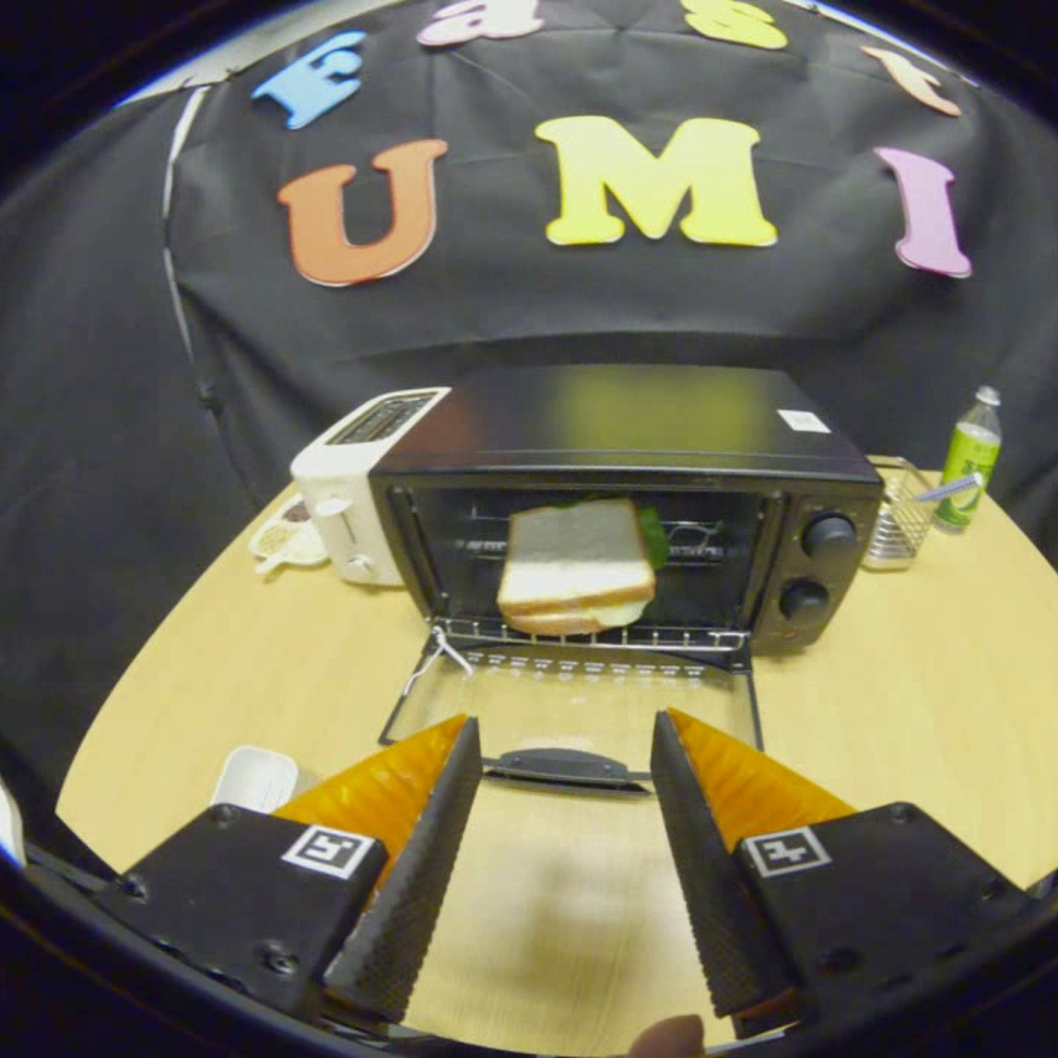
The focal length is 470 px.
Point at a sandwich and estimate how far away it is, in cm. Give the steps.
Pixel: (576, 566)
Endpoints: (498, 580), (648, 559)
Span in the image = sqrt((648 - 498)^2 + (580 - 559)^2) = 151 px
True span: about 10.2 cm
Depth = focal length * true span / span in the image = 470 * 10.2 / 151 = 31.7 cm
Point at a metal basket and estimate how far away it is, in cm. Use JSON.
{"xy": [901, 515], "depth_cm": 40.9}
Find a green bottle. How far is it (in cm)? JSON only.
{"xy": [970, 459], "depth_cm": 39.1}
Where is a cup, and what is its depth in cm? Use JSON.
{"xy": [285, 537], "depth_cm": 51.2}
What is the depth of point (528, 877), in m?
0.21
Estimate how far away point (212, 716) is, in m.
0.31
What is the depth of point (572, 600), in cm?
30.5
